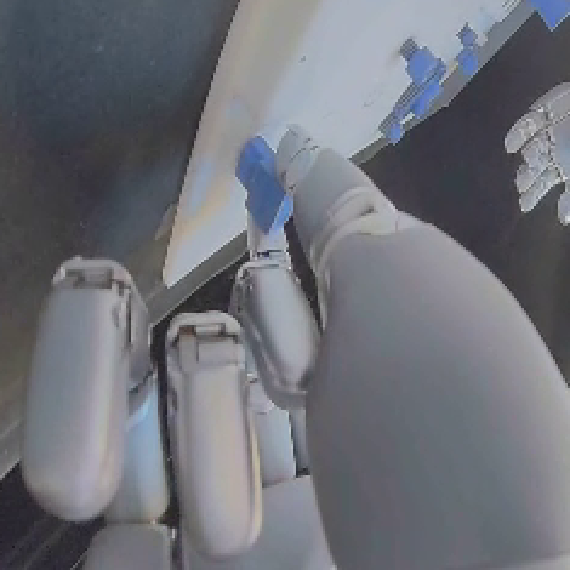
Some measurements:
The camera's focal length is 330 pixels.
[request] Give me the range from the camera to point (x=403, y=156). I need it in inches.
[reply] Depth: 39.7in.
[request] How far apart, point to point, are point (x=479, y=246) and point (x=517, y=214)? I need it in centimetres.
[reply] About 16.8cm.
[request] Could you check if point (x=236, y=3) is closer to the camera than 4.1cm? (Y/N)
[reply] N
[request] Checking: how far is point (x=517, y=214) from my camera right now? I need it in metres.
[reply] Its depth is about 0.919m.
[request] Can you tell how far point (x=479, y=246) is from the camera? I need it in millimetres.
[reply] Looks like 997mm.
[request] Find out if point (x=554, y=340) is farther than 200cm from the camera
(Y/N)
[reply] N
